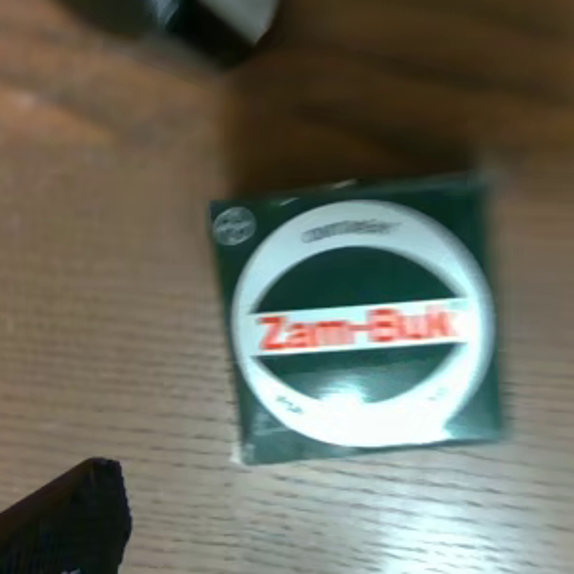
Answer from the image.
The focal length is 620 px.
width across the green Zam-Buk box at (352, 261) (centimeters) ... 6
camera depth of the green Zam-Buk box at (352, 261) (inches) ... 5
